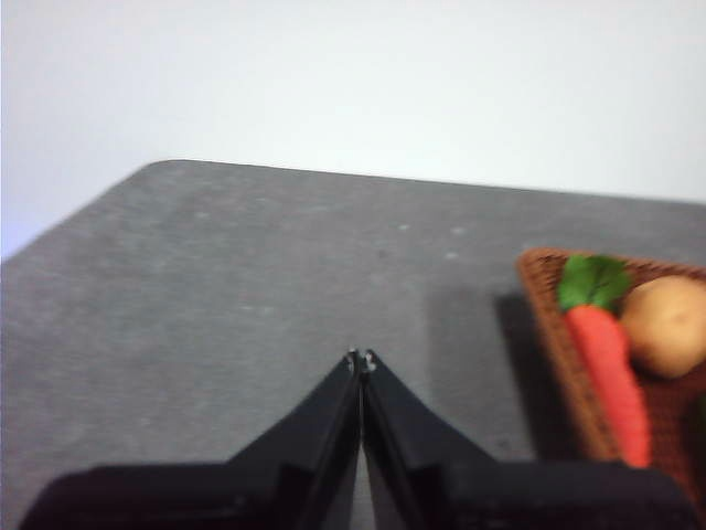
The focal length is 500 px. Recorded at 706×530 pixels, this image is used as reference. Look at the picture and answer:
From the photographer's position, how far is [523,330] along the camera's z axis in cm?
41.5

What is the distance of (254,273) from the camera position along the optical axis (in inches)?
18.09

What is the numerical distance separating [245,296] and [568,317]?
25.3 cm

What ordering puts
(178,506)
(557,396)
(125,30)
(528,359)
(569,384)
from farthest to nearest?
1. (125,30)
2. (528,359)
3. (557,396)
4. (569,384)
5. (178,506)

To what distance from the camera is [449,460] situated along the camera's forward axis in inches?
3.06

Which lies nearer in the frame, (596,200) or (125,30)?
(125,30)

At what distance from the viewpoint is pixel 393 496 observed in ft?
0.282

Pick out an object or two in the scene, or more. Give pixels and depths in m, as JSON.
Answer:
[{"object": "basket", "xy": [552, 331], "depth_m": 0.304}]

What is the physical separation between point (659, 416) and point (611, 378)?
0.162 ft

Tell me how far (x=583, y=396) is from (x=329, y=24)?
22.88 inches

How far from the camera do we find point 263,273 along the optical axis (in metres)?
0.461

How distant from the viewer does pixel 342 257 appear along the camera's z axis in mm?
504

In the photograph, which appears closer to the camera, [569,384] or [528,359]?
[569,384]

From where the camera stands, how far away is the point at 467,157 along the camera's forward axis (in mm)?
742

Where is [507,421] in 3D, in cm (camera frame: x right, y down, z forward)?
(9.3, 9.9, 31.9)

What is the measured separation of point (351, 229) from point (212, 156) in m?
0.290

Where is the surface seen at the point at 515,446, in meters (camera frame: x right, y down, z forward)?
(0.092, 0.108, 0.300)

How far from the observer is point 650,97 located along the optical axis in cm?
70.7
